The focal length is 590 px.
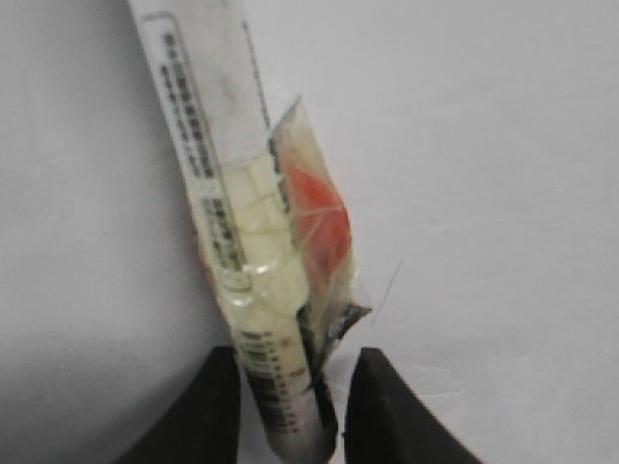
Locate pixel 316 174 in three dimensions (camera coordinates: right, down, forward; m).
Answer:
(0.001, -0.010, 0.105)

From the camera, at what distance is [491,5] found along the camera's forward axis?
4.36 inches

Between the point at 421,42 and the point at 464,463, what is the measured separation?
0.073 meters

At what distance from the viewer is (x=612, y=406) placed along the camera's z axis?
159 millimetres

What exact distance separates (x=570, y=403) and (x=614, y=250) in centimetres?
4.3

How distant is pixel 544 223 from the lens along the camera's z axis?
0.132 metres

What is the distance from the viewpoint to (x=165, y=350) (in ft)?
0.408

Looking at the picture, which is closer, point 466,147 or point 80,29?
point 80,29

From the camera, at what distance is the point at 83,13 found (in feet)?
0.318

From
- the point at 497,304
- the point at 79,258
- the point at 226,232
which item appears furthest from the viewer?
the point at 497,304

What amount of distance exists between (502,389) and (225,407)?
0.275 feet

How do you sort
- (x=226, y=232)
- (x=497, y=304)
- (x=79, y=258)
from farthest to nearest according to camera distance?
(x=497, y=304) → (x=79, y=258) → (x=226, y=232)

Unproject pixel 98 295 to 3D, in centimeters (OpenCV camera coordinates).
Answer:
(-4.2, 1.3, 11.7)

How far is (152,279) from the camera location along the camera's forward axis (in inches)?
4.63

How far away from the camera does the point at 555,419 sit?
0.156m

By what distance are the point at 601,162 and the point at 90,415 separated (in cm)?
12.2

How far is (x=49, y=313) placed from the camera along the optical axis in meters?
0.116

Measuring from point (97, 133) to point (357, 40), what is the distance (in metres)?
0.050

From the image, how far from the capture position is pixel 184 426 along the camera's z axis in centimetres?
8.3

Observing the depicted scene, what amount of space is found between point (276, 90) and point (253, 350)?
47 millimetres

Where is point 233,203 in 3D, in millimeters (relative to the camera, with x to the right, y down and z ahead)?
(-11, -4, 87)

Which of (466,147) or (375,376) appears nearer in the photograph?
(375,376)

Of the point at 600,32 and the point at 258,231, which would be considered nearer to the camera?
the point at 258,231
